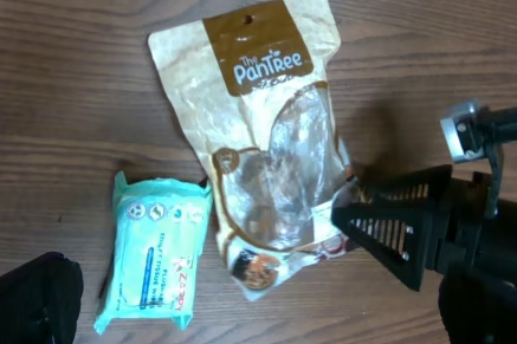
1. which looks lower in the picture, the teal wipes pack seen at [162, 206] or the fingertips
The fingertips
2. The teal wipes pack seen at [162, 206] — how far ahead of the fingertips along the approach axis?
171 mm
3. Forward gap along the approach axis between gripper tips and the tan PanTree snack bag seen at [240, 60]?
213 mm
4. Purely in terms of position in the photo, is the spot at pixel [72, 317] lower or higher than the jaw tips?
Lower
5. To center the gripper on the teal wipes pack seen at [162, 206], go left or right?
Left
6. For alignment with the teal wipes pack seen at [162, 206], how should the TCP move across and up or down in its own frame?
72 mm left; 102 mm down
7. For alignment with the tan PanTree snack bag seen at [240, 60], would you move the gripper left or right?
Left
